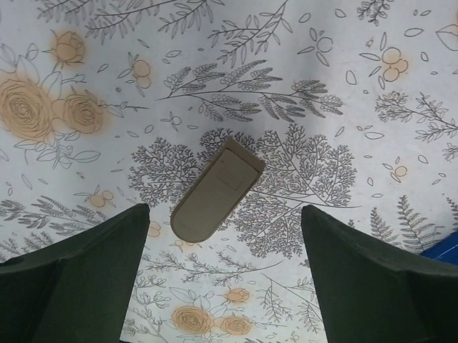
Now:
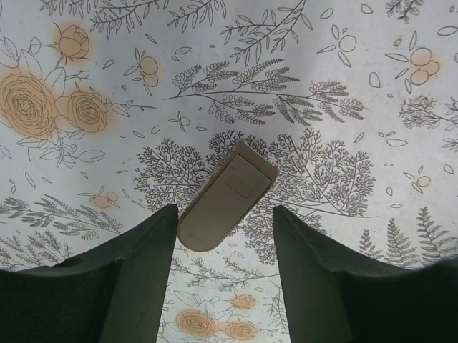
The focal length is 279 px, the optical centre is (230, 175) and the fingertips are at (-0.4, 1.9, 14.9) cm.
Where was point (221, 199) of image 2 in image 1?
[211, 191]
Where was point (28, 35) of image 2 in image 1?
[26, 41]
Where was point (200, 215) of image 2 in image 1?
[192, 208]
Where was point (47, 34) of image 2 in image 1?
[44, 40]
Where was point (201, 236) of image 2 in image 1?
[194, 227]
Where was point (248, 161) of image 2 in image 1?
[237, 154]
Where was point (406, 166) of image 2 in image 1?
[384, 158]
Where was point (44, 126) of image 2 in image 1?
[41, 129]
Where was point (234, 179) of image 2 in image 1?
[224, 172]
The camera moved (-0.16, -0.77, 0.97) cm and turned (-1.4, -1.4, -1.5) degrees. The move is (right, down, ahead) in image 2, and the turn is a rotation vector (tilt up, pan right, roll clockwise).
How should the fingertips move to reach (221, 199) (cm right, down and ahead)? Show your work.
In image 1: (211, 191)
Lens distortion: small
Without the rotation = (211, 191) rotated by (1.4, 1.4, 1.5) degrees = (218, 184)
Shift in y = 184 - 199 = -15 px
Pixels from centre = 184 - 175 = 9 px
Depth = (focal length · move down - pixels from centre · move ahead) / shift = (279 · (-0.77) - 9 · 0.97) / (-15) = (-214.83 - 8.73) / (-15) = -223.56 / (-15) = 14.9 cm
Right of the camera = (x - centre x) · depth / focal length = (221 - 230) · 14.9 / 279 = -0.5 cm
Down from the camera = (y - centre y) · depth / focal length = (199 - 175) · 14.9 / 279 = 1.3 cm
Offset = (right, down, depth) - fingertips = (-0.5, 1.3, 14.9) - (-0.4, 1.9, 14.9) = (-0.1, -0.6, 0.0) cm
Between the fingers? yes
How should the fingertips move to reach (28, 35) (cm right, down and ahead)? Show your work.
In image 1: (26, 41)
Lens distortion: small
Without the rotation = (26, 41) rotated by (1.4, 1.4, 1.5) degrees = (37, 30)
Shift in x = 37 - 28 = 9 px, too small to triangulate
Depth by eye ≈ 15.7 cm
Right of the camera ≈ -11.5 cm
Down from the camera ≈ -8.0 cm
Offset = (right, down, depth) - fingertips = (-11.5, -8.0, 15.7) - (-0.4, 1.9, 14.9) = (-11.1, -9.9, 0.8) cm
Between the fingers? no
